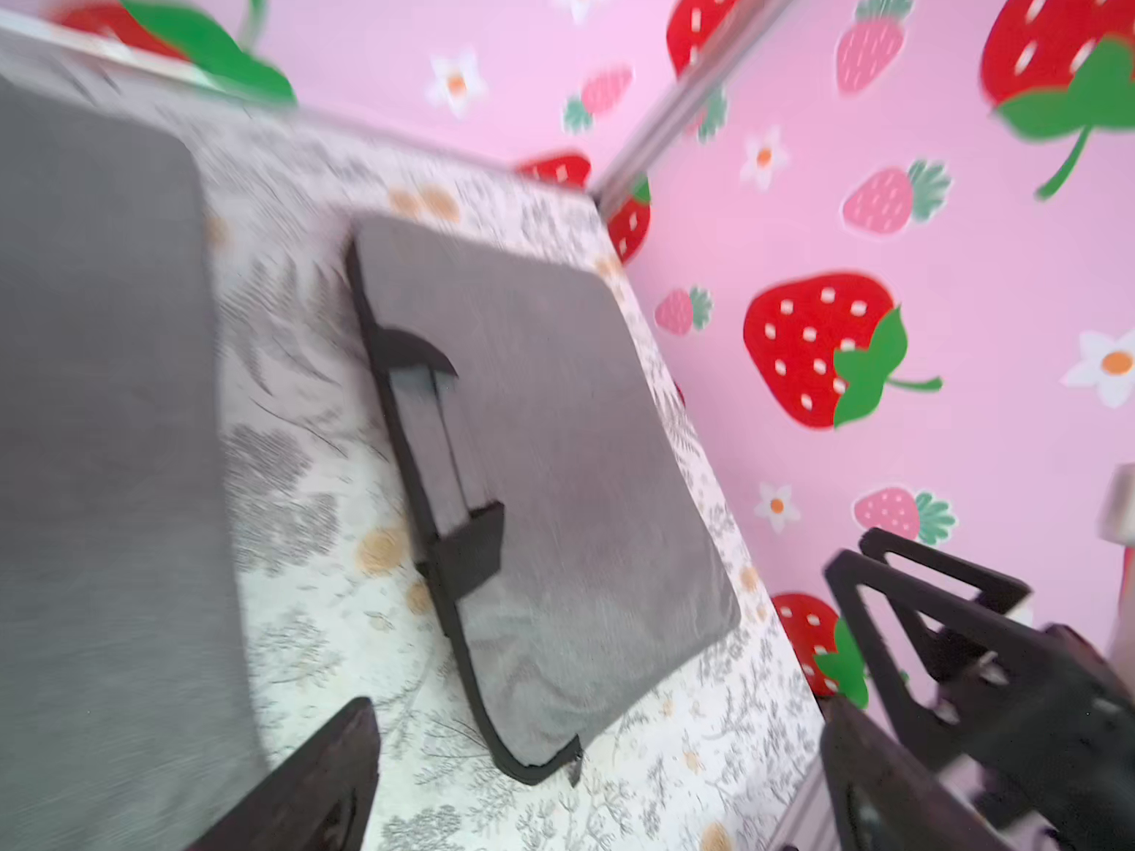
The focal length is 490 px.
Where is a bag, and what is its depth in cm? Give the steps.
Position in the image: (552, 469)
Edge pixels: (443, 233), (626, 711)
Size in the image = √((626 - 443)² + (711 - 233)²) = 512 px
True size ≈ 38.9 cm
Depth = focal length × true size / size in the image = 490 × 38.9 / 512 = 37.2 cm
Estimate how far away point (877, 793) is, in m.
0.07
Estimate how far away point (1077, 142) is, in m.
0.41
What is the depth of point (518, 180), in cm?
58.4
